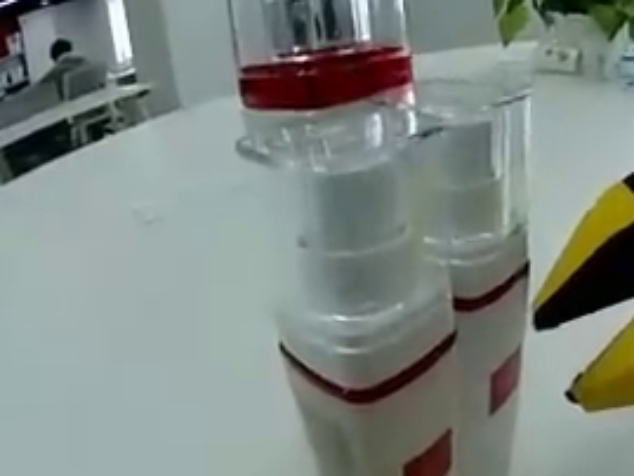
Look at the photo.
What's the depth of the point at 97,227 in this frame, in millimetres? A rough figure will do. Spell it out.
four hundred forty-one millimetres

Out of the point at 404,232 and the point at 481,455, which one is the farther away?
the point at 481,455

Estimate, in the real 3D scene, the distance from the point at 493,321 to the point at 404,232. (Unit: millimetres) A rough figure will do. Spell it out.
thirty-nine millimetres

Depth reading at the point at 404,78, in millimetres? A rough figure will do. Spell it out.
one hundred twenty-two millimetres

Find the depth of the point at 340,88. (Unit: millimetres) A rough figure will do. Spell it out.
one hundred thirteen millimetres

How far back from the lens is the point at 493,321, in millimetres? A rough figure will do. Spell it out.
one hundred three millimetres

